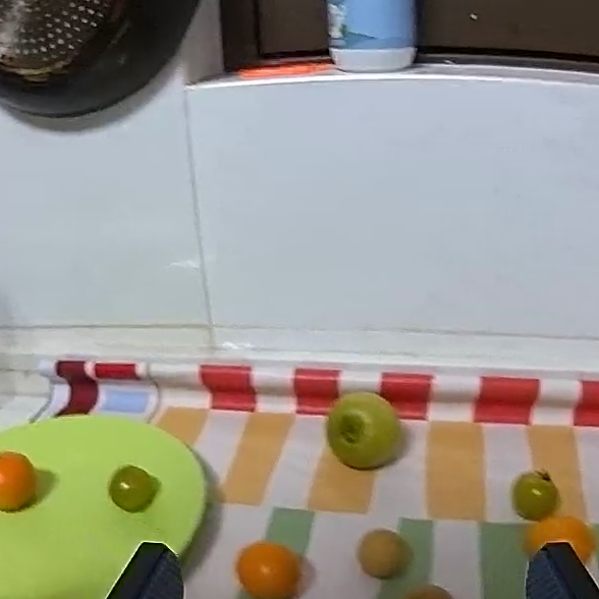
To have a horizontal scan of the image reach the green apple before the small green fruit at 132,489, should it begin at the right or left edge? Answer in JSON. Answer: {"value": "right"}
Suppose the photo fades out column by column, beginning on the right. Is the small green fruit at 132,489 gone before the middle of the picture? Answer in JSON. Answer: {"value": "no"}
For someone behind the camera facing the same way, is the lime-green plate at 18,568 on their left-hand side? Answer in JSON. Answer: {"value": "yes"}
